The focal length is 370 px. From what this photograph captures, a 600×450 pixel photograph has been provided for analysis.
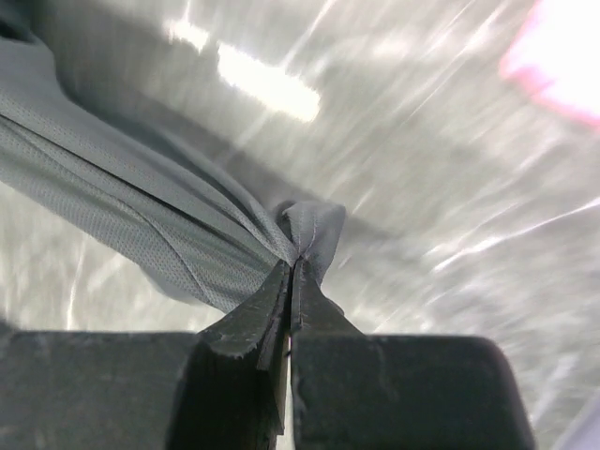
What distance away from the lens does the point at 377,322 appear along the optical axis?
36.1 centimetres

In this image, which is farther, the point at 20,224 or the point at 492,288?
the point at 20,224

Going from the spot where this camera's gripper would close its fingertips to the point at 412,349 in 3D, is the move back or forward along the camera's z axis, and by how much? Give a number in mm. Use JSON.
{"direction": "back", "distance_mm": 116}

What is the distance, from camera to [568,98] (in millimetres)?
294

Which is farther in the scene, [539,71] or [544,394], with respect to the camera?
[544,394]

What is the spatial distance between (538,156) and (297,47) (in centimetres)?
23.2

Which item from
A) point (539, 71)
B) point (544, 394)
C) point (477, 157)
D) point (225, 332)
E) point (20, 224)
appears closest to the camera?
point (225, 332)

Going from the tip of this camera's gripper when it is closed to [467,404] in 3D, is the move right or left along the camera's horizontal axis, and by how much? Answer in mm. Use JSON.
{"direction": "right", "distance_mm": 18}

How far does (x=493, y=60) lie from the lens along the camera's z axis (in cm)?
30.7

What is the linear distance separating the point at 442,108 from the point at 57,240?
433 millimetres

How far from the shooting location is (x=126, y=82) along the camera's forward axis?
0.373 m

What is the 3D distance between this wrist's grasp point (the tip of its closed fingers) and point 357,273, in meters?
0.217

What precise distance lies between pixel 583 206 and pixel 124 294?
46.3 centimetres

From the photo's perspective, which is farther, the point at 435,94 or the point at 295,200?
the point at 295,200

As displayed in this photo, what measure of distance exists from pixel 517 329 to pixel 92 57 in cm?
49.7

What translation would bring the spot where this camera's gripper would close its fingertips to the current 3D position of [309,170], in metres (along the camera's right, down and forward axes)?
(0.008, -0.069, 0.202)

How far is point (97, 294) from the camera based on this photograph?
16.53 inches

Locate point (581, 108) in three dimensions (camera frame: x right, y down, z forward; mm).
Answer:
(221, -93, 293)

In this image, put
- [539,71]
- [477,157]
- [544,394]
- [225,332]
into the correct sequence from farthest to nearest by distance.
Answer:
[544,394] > [477,157] > [539,71] > [225,332]

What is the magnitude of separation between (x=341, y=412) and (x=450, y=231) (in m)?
0.331

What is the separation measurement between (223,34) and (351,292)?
0.275 meters

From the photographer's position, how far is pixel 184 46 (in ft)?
1.167

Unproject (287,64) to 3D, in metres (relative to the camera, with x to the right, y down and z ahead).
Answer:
(-0.018, -0.147, 0.340)

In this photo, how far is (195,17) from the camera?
13.75 inches

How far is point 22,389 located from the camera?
0.031 m

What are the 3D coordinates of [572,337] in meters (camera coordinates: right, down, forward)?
(0.239, 0.103, 0.329)

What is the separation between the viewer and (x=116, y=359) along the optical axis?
33 mm
